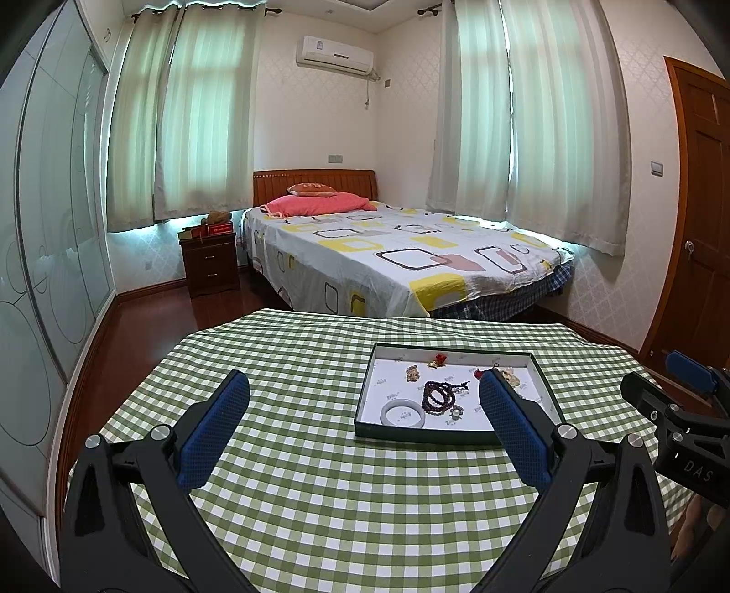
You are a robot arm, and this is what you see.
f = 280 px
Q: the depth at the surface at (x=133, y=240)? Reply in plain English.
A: Measured from the camera, the surface at (x=133, y=240) is 1783mm away.
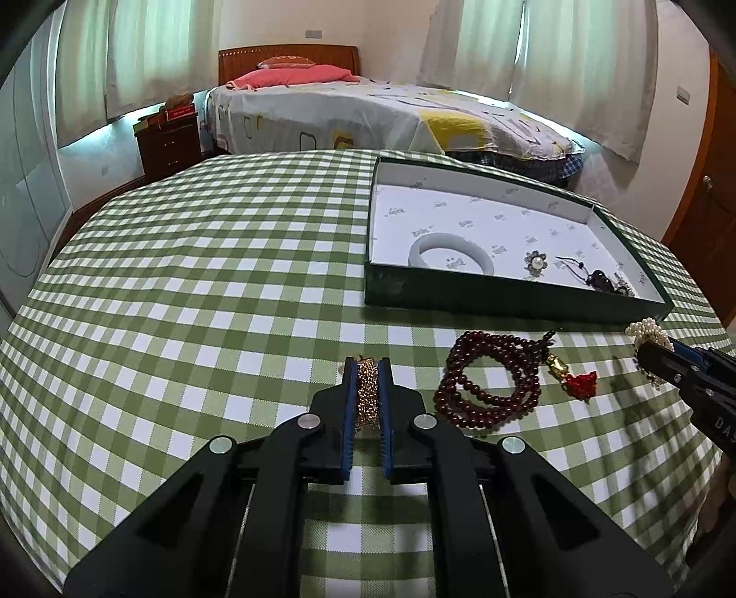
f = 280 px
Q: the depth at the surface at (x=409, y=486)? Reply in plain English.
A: Measured from the camera, the surface at (x=409, y=486) is 107mm away.
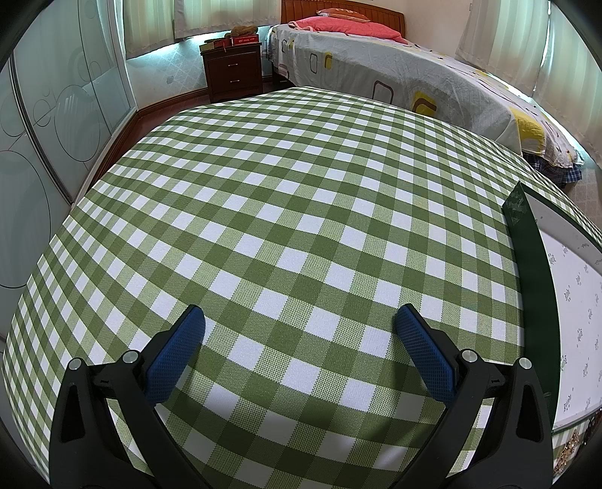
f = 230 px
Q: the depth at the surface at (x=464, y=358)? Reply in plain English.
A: Measured from the camera, the surface at (x=464, y=358) is 60mm away.
